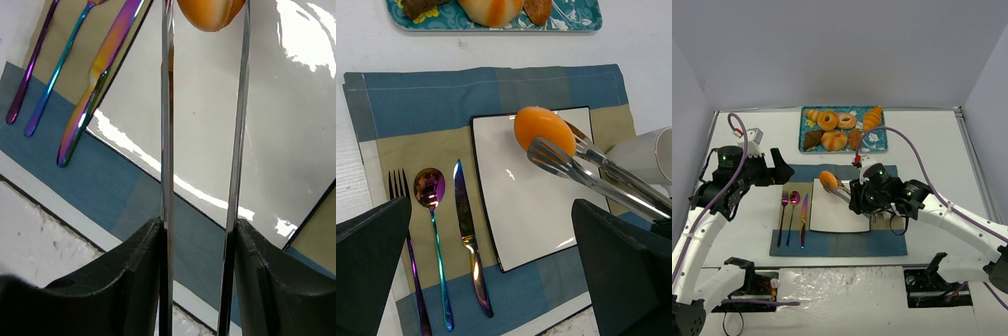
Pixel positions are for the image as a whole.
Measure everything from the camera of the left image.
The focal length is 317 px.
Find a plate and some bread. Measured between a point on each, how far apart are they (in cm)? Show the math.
Plate: at (330, 109), depth ≈ 24.5 cm
Bread: at (208, 6), depth ≈ 17.0 cm
Offset in the image plane ≈ 10.5 cm
Depth offset = 24.5 - 17.0 = 7.5 cm
Straight-line distance = √(offset in the image plane² + depth offset²) = √(10.5² + 7.5²) = 12.9 cm
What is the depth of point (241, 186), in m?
0.276
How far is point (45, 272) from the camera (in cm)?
37.2
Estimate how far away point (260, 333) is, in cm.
7.5
